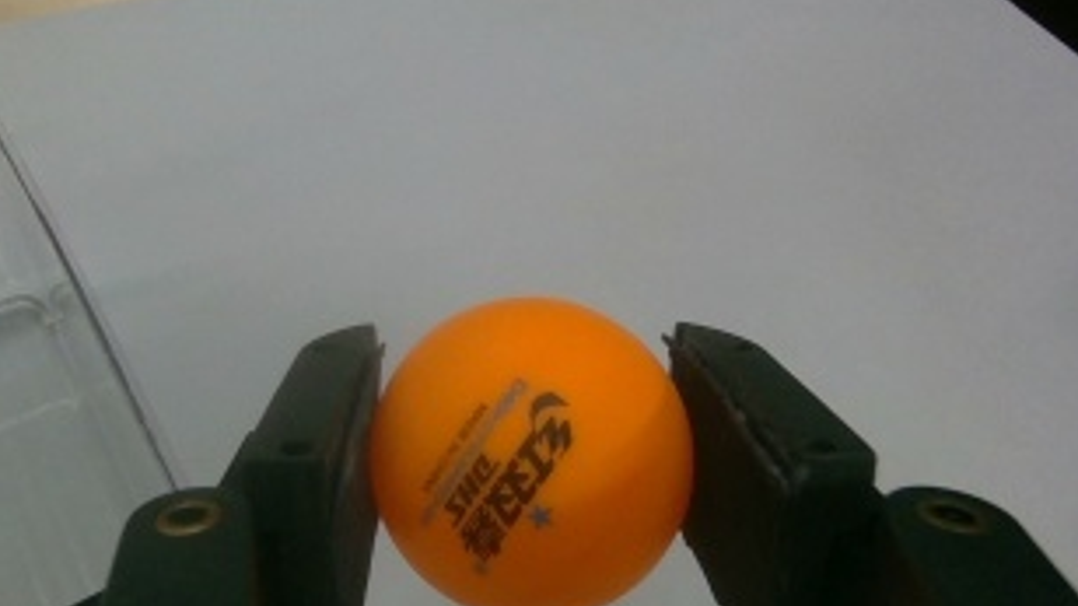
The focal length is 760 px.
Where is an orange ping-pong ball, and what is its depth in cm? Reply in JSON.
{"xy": [526, 453], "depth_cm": 8.1}
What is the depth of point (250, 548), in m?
0.07
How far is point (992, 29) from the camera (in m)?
0.45
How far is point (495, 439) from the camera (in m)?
0.08
